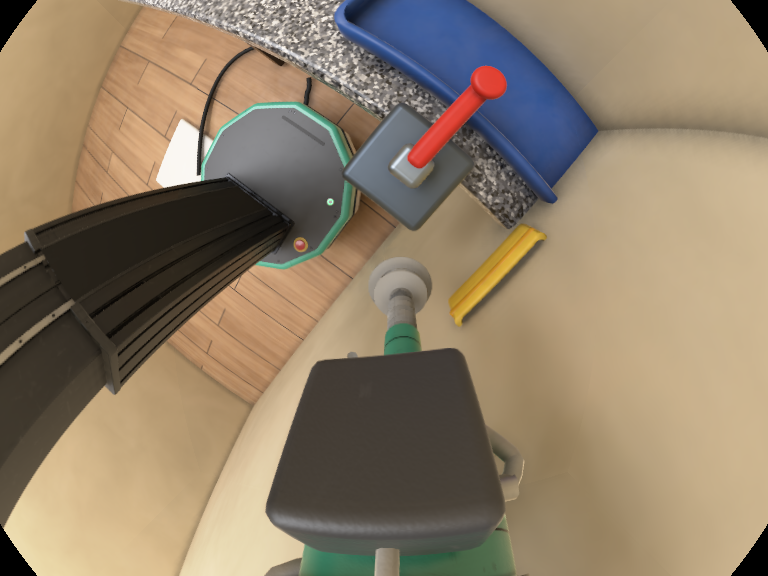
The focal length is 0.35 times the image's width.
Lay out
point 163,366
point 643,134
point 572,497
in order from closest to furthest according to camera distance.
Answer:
point 572,497
point 643,134
point 163,366

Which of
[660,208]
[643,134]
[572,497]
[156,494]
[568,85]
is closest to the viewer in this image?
[572,497]

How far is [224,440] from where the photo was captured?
121.3cm

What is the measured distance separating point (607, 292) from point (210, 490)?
167.6 centimetres

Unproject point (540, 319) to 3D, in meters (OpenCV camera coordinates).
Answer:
(0.109, 0.022, 0.167)

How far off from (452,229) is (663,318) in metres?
0.384

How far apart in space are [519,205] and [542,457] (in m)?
0.248

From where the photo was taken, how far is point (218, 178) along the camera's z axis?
2.191 ft

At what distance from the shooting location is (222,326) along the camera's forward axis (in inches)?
50.21

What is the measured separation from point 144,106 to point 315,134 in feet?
3.764

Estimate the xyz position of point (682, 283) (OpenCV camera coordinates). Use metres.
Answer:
(0.153, -0.002, 0.078)

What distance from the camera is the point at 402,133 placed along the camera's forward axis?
205 millimetres

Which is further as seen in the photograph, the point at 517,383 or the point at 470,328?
the point at 470,328

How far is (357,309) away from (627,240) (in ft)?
1.989

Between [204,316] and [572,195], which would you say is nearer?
[572,195]

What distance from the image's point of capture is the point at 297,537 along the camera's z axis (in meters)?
0.026

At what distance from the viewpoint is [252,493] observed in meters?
0.427

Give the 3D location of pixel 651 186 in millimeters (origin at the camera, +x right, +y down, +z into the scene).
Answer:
(194, -74, 118)

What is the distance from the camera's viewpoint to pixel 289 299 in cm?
118.3

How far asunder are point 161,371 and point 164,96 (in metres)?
1.525

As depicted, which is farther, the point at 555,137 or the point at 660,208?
the point at 555,137

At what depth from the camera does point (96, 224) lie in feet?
0.845

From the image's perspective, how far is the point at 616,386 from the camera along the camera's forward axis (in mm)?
91
